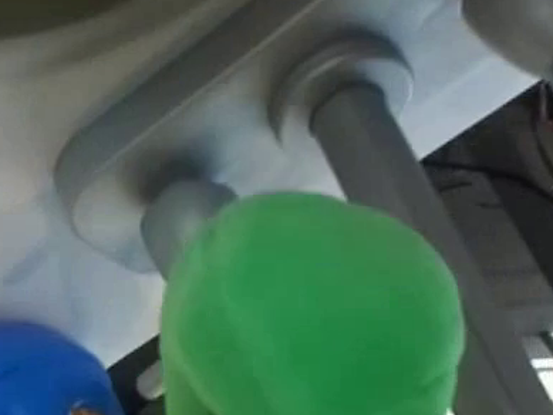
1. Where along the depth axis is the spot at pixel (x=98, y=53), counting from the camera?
0.260 metres
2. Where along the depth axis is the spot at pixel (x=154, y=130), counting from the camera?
0.265 metres
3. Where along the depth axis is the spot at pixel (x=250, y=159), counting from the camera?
0.283 metres
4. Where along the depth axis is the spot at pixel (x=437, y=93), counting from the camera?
0.291 metres
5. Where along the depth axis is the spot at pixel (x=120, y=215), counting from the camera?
0.283 metres
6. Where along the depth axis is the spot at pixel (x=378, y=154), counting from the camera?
0.253 metres
